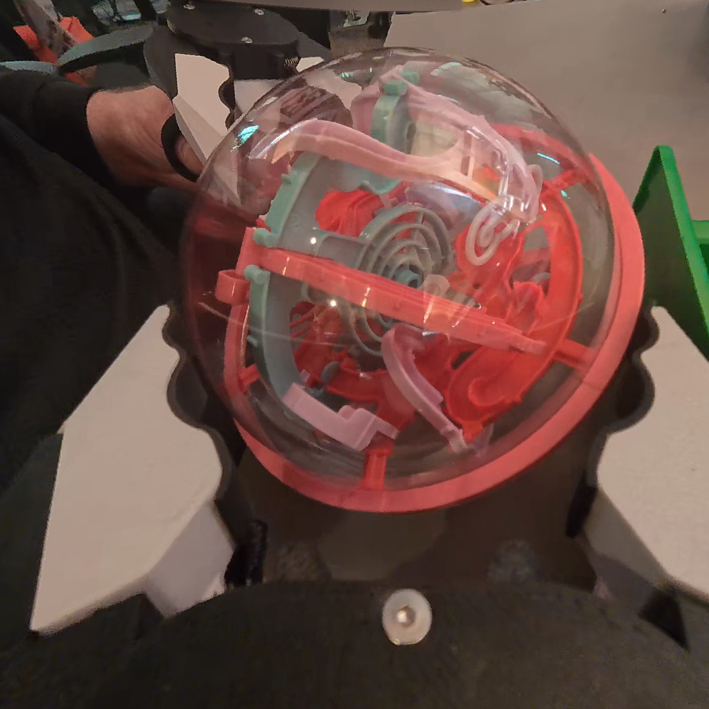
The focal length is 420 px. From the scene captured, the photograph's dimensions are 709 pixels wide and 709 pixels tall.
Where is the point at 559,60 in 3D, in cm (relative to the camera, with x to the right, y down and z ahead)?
(19.7, -28.1, 35.5)

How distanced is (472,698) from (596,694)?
0.013 meters

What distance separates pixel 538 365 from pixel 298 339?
0.065 m

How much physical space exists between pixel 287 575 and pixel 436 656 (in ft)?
0.073

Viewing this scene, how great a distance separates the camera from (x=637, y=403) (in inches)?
3.42

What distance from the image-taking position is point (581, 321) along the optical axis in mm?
103

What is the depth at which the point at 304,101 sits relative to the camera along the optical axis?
0.395 ft

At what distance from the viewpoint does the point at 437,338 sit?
10.7 centimetres

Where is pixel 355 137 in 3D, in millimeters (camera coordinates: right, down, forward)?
(2, -58, 108)

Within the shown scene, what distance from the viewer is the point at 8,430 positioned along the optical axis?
194 millimetres

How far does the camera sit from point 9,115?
324 mm

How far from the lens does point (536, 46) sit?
377 millimetres

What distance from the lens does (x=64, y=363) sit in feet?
0.709

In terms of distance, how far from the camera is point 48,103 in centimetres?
32.4

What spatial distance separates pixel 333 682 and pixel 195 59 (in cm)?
27.2

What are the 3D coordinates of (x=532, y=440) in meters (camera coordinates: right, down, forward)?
(0.049, 0.022, 0.107)
